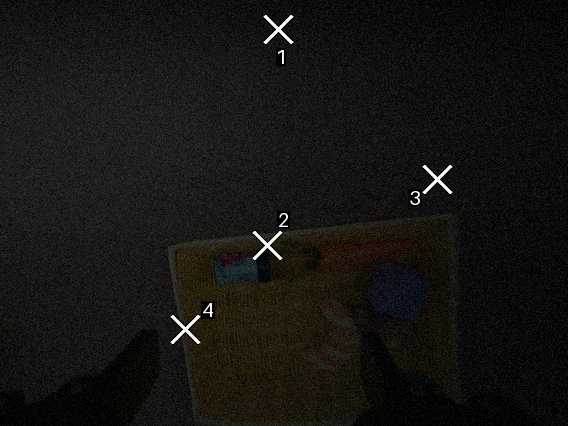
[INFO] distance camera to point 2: 49.0 cm.
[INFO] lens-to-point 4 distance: 49.5 cm.
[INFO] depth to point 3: 50.2 cm.
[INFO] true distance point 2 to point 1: 30.8 cm.
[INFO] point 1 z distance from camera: 48.8 cm.
